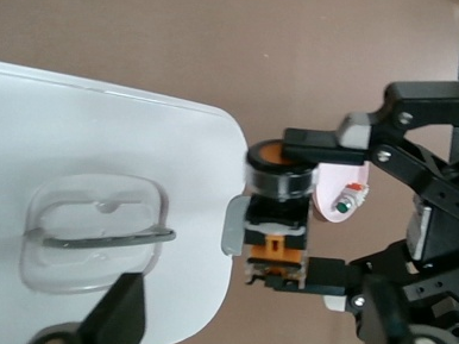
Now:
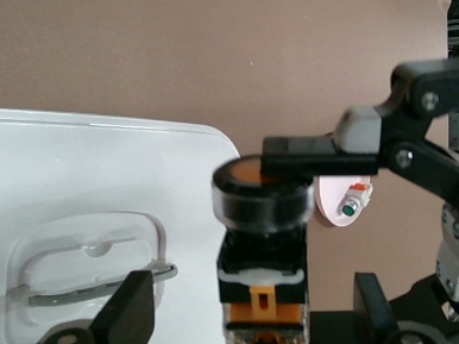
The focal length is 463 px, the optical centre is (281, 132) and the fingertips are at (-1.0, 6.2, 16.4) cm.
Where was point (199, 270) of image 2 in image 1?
[195, 236]
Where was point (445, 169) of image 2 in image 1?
[412, 166]
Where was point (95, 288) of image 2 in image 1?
[102, 239]
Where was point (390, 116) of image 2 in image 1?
[377, 124]
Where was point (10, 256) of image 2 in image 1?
[30, 202]
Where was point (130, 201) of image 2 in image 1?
[141, 168]
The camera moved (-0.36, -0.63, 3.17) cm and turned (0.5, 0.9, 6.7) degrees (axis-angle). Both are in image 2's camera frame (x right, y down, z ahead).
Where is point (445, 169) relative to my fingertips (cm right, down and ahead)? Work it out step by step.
In image 1: (412, 166)
Lens distortion: small
With the camera's turn undone = (412, 166) rotated by (-0.5, -0.9, -6.7) degrees = (408, 155)
Parallax in x = 408 - 445 = -37 px
Pixels from centre = 408 - 281 = 127 px
Depth = (focal length * move right - pixels from centre * move ahead) / parallax = (463 * (-0.36) - 127 * 3.17) / (-37) = (-166.68 - 402.59) / (-37) = -569.27 / (-37) = 15.4 cm
Right of the camera = (x - centre x) * depth / focal length = (445 - 281) * 15.4 / 463 = 5.5 cm
Down from the camera = (y - centre y) * depth / focal length = (169 - 132) * 15.4 / 463 = 1.2 cm
Offset = (right, down, depth) - fingertips = (5.5, 1.2, 15.4) - (-1.0, 6.2, 16.4) = (6.5, -5.0, -1.0) cm
Between the fingers? no
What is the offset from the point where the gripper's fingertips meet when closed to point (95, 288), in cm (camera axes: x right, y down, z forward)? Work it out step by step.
In image 1: (102, 239)
Lens distortion: small
With the camera's turn undone = (102, 239) rotated by (-0.5, -0.9, -6.7) degrees = (107, 265)
Parallax in y = 265 - 288 = -23 px
Pixels from centre = 265 - 132 = 133 px
Depth = (focal length * move down - pixels from centre * move ahead) / parallax = (463 * (-0.63) - 133 * 3.17) / (-23) = (-291.69 - 421.61) / (-23) = -713.3 / (-23) = 31.0 cm
Right of the camera: about -12.6 cm
Down from the camera: about 10.6 cm
Offset = (right, down, depth) - fingertips = (-12.6, 10.6, 31.0) - (-1.0, 6.2, 16.4) = (-11.6, 4.4, 14.6) cm
Between the fingers? no
